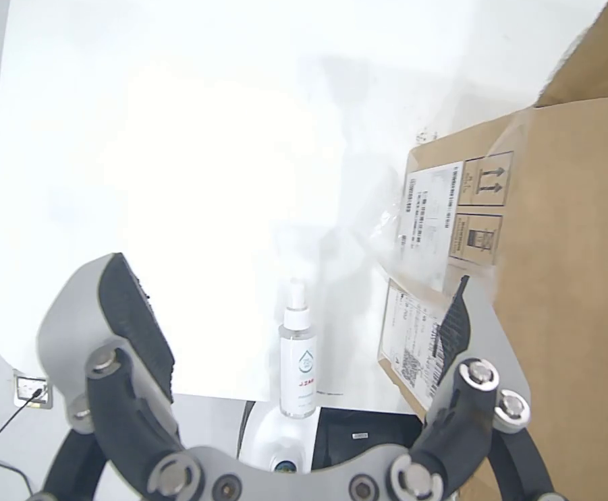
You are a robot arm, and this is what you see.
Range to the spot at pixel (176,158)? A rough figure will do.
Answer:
Looks like 31cm.
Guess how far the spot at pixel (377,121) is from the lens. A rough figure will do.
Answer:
The camera is 33cm from the spot at pixel (377,121).
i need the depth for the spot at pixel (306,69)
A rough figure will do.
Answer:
Its depth is about 31cm.
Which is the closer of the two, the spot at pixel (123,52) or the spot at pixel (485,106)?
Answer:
The spot at pixel (123,52) is nearer the lens.
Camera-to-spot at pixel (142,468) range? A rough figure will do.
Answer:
6cm from the camera.
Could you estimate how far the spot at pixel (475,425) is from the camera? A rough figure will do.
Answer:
7cm, roughly.
